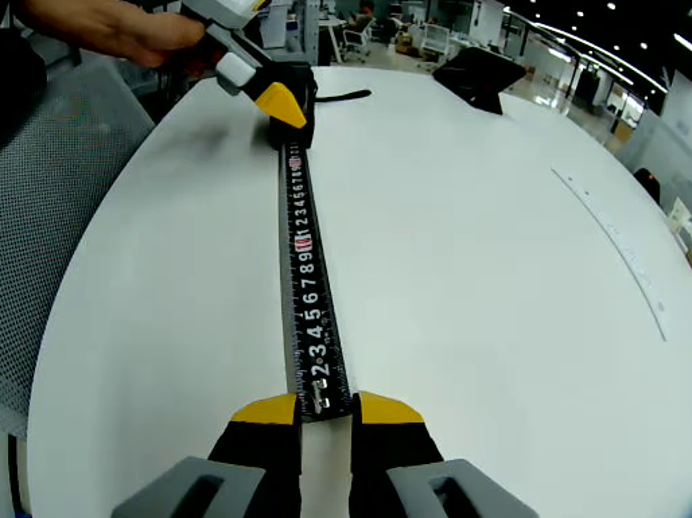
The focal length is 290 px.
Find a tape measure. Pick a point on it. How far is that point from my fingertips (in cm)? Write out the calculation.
Where the fingertips would meet: at (337, 384), depth ~ 12.5 cm
Tape measure: at (311, 318), depth ~ 14.3 cm
Ahead = object depth - fingertip depth = 14.3 - 12.5 = 1.8 cm
Right of the fingertips ~ -1.3 cm
Down from the fingertips ~ -2.9 cm
Total distance = sqrt(ahead**2 + right**2 + down**2) = sqrt(1.8**2 + (-1.3)**2 + (-2.9)**2) = 3.7 cm
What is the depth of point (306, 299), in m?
0.152
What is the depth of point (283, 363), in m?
0.141
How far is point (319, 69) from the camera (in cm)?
54.4
